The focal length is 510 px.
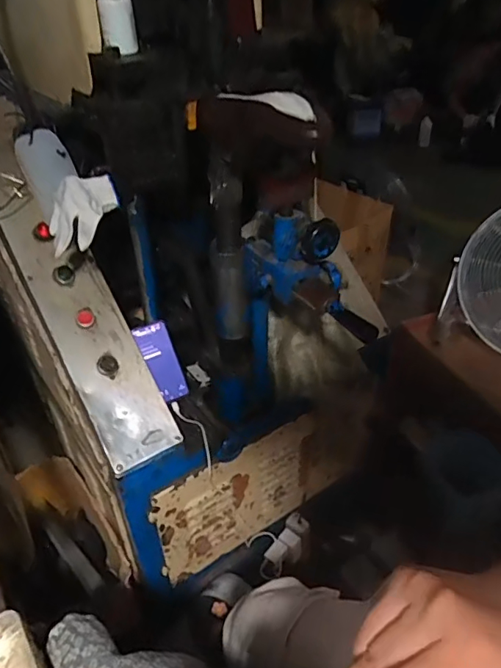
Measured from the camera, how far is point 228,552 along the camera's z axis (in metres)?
1.117

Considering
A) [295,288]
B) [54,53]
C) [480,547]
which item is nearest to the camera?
[295,288]

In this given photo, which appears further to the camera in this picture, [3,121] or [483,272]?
[483,272]

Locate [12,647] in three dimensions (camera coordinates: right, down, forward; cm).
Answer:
(-23.2, 30.6, 49.6)

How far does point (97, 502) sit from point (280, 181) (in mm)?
759

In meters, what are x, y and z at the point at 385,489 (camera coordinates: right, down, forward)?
(0.364, 0.421, 1.372)

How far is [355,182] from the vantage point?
2.431m

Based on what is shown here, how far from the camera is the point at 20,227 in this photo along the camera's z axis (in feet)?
2.923

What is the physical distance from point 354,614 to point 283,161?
56.4cm

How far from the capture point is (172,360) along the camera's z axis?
98.2cm

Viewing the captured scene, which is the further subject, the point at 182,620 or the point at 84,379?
the point at 182,620

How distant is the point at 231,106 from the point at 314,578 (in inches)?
41.48

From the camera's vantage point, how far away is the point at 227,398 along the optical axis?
1.060 m

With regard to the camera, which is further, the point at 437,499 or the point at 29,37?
the point at 437,499

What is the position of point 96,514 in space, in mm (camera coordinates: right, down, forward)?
(-333, 392, 1102)

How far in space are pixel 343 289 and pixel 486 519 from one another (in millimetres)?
736

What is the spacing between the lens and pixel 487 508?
134.4 centimetres

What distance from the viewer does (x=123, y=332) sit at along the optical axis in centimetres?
90.6

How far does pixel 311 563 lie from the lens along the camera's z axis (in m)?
1.226

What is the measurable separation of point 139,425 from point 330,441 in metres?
0.486

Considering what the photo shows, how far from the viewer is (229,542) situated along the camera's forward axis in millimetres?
1106

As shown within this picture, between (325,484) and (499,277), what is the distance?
0.855m

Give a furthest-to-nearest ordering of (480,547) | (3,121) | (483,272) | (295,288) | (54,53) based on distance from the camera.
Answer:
(483,272) → (480,547) → (3,121) → (54,53) → (295,288)
